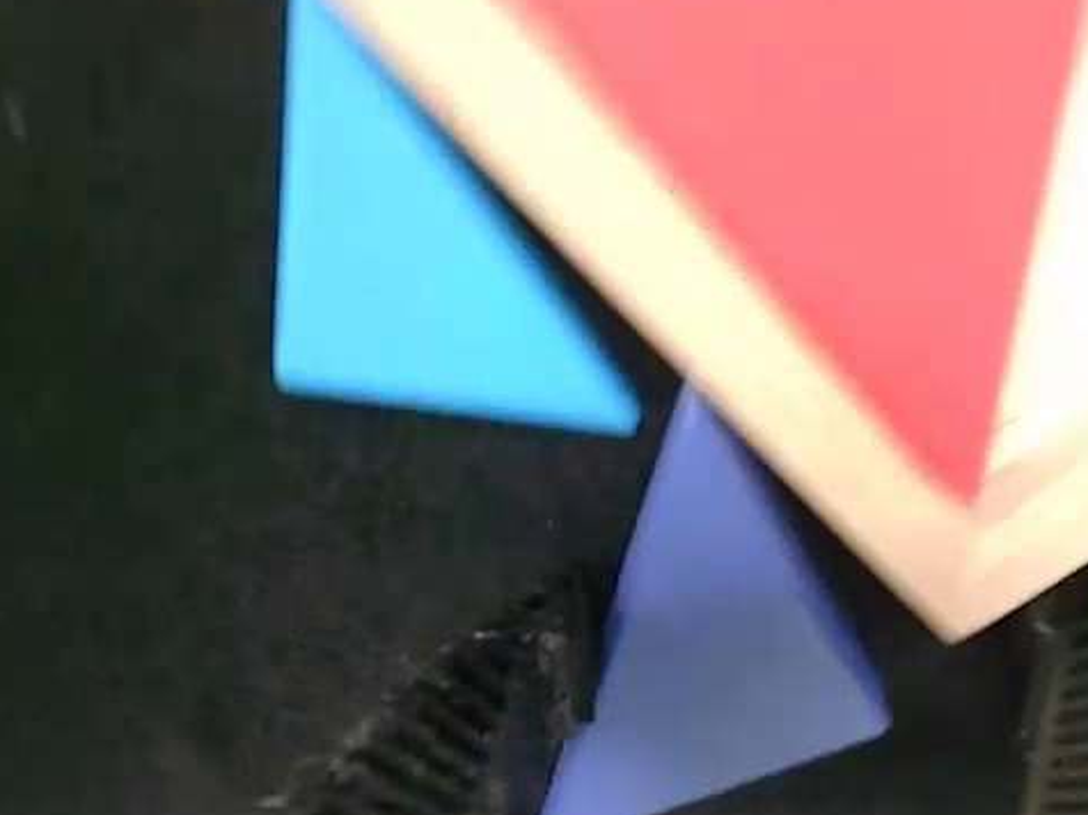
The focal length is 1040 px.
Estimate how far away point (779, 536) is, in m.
0.111
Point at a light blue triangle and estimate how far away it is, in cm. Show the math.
Position in the image: (415, 301)
Edge pixels: (275, 352), (484, 187)
Apparent size = √((484 - 275)² + (352 - 187)²) = 266 px
Actual size ≈ 2.6 cm
Depth = focal length · actual size / apparent size = 1040 · 2.6 / 266 = 10.2 cm
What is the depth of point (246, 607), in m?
0.127
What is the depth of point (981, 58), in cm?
9.1
